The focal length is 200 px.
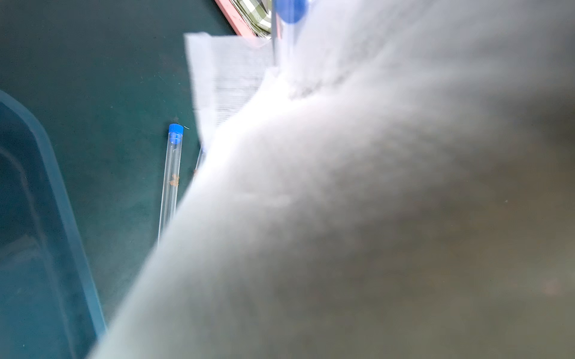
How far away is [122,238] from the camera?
191 millimetres

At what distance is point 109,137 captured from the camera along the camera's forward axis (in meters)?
0.202

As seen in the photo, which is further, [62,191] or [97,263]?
[97,263]

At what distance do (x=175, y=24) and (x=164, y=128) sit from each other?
154 millimetres

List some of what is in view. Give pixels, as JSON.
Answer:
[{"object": "cloth", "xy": [311, 202]}, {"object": "held tube", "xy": [284, 30]}]

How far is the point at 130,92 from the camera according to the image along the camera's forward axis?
0.225m

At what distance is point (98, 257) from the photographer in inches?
6.98

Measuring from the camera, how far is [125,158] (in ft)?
0.683

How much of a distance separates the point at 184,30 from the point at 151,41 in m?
0.056

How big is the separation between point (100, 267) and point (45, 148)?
10.7 cm

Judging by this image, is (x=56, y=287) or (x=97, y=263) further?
(x=97, y=263)

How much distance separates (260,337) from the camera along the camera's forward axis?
0.061 m

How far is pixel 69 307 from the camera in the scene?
0.506 ft

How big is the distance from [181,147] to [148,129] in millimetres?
37

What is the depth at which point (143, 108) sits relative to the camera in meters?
0.231

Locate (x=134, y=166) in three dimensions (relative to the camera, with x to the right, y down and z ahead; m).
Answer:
(-0.157, -0.007, 0.212)

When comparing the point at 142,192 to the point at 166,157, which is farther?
the point at 166,157

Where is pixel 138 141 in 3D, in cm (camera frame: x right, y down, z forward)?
(-15.9, -3.2, 21.9)
